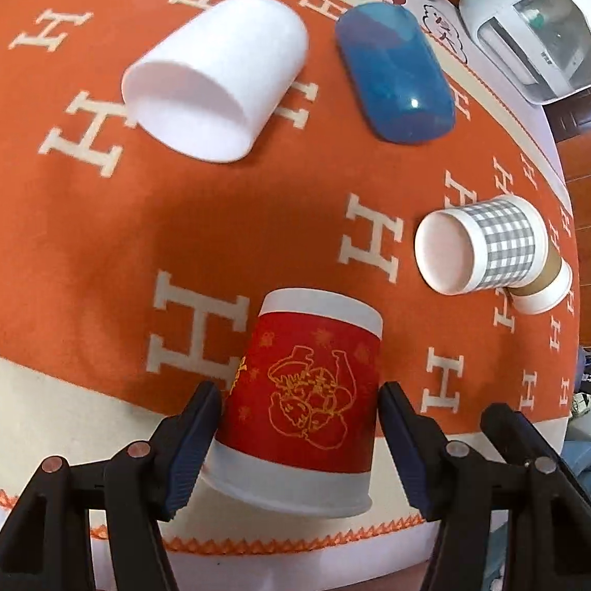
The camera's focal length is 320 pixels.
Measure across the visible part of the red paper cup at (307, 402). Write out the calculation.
Actual size ≈ 5.7 cm
Edge pixels: (228, 395), (376, 408)
Size in pixels = √((376 − 228)² + (408 − 395)²) = 149 px
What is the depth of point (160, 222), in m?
0.138
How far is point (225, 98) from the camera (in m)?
0.104
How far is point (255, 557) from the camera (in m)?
0.142
